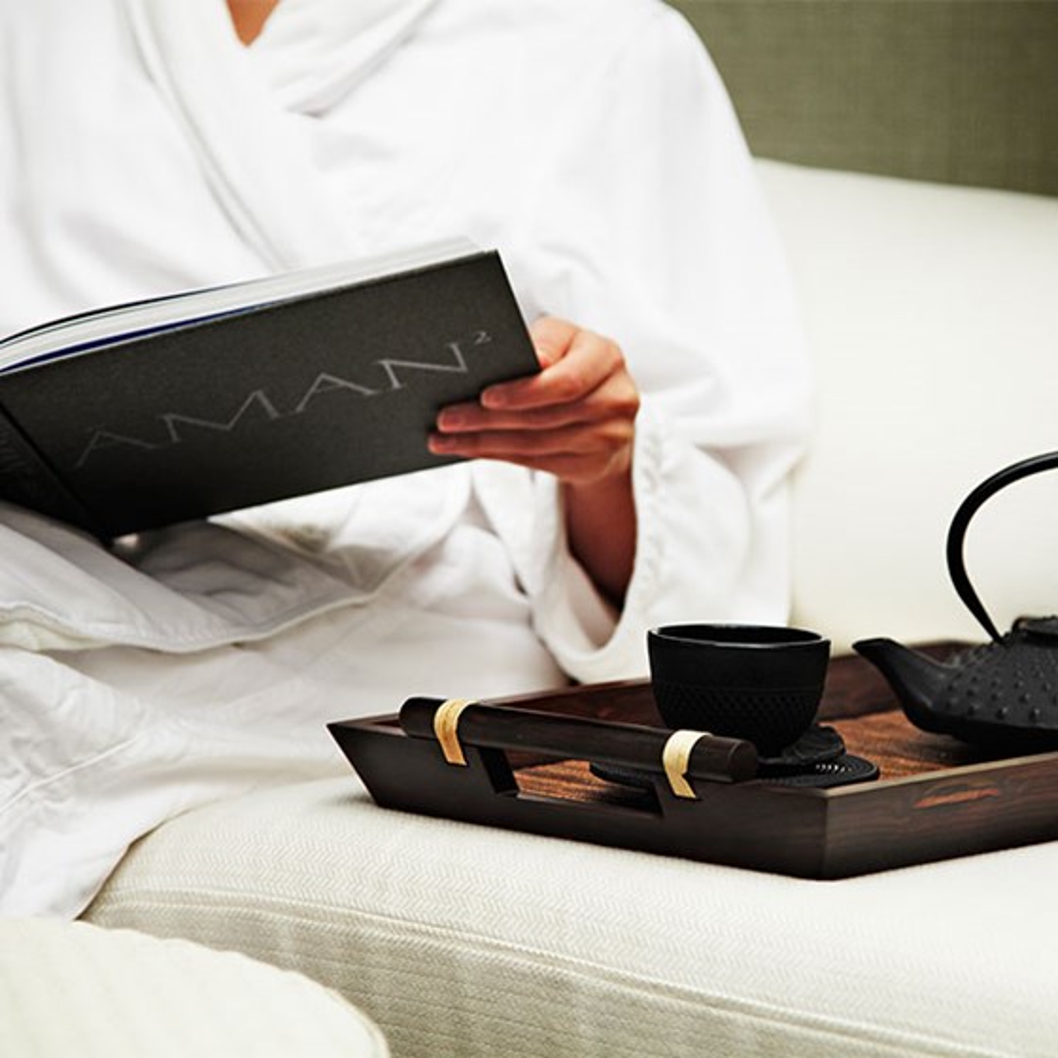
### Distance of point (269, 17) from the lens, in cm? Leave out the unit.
155.3

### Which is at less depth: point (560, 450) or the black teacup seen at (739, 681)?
black teacup seen at (739, 681)

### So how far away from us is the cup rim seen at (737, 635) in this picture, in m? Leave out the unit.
1.149

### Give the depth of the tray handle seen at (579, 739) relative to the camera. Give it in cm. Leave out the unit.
111.2

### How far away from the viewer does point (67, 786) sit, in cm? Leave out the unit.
124.7

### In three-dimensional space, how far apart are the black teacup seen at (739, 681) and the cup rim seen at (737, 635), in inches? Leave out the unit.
2.0

